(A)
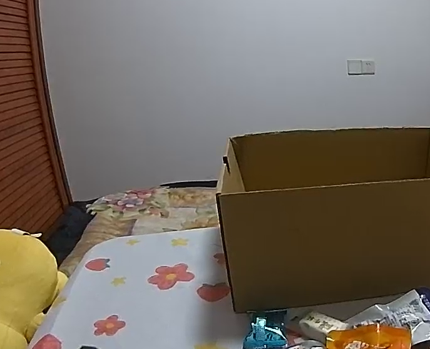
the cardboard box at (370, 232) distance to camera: 314 mm
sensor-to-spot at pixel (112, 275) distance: 457 mm
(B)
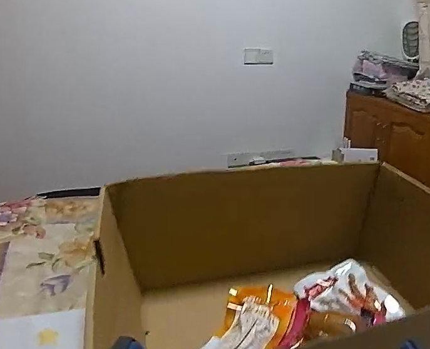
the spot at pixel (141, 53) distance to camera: 1927 mm
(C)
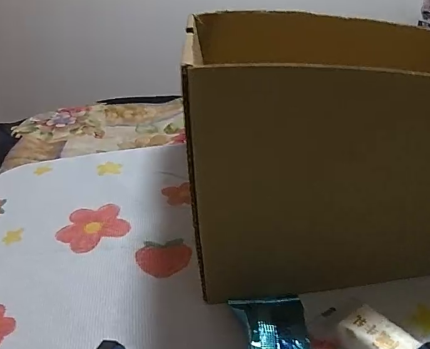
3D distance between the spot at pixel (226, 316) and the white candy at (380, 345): 78 mm
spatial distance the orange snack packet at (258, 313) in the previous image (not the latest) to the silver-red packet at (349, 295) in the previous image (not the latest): 94 mm
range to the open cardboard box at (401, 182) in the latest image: 162 mm
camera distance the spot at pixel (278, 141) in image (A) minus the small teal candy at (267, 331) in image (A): 234 mm
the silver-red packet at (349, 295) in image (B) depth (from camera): 345 mm
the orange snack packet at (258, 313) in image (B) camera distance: 330 mm
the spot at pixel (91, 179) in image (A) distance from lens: 2373 mm
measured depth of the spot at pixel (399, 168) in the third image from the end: 524 mm
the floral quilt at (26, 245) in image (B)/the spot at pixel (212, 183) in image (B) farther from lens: The floral quilt at (26, 245) in image (B)
